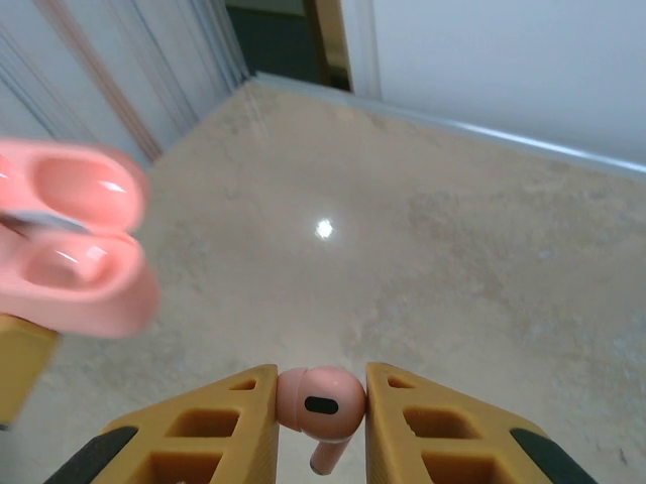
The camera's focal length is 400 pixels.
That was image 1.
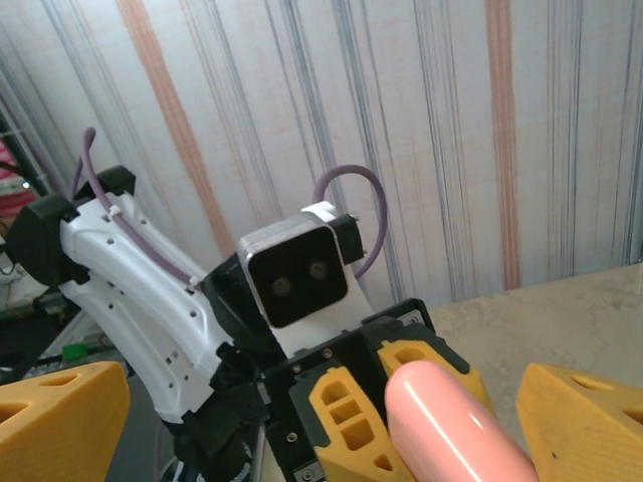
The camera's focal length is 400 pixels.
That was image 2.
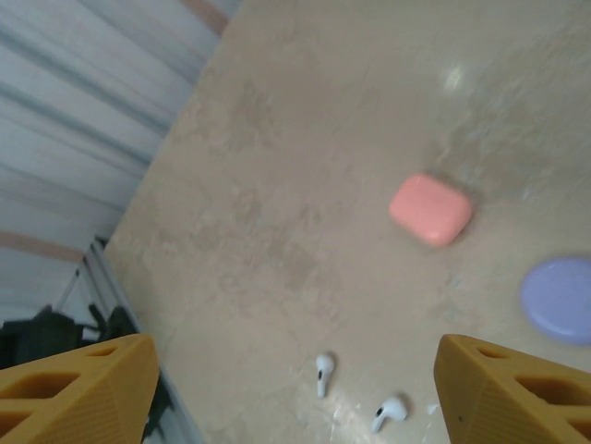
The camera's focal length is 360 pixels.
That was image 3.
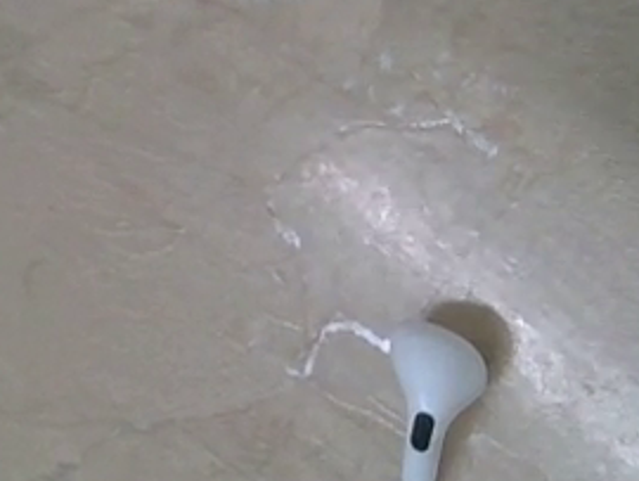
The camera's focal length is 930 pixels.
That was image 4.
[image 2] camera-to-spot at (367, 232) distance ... 741 mm.
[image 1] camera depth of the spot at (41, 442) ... 443 mm.
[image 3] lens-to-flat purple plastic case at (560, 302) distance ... 207 mm.
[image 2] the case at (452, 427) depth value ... 102 mm.
